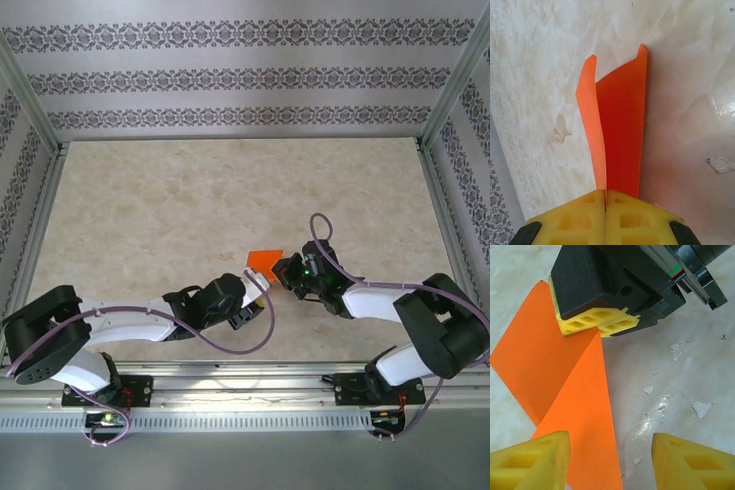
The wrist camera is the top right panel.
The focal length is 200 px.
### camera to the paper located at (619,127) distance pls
~114 mm.

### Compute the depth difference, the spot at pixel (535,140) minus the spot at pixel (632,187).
~177 mm.

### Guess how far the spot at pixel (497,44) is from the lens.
~347 mm.

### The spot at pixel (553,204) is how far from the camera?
~306 mm.

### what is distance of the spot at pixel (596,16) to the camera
~126 mm.

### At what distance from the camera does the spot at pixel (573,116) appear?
~182 mm.

